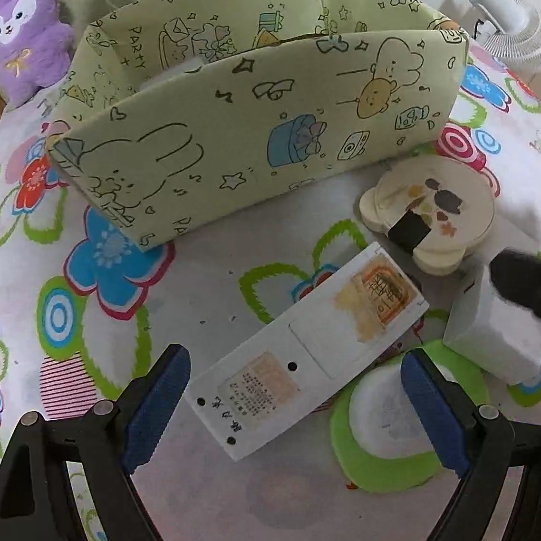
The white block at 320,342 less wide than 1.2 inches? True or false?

false

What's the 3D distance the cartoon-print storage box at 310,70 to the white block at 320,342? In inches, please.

4.4

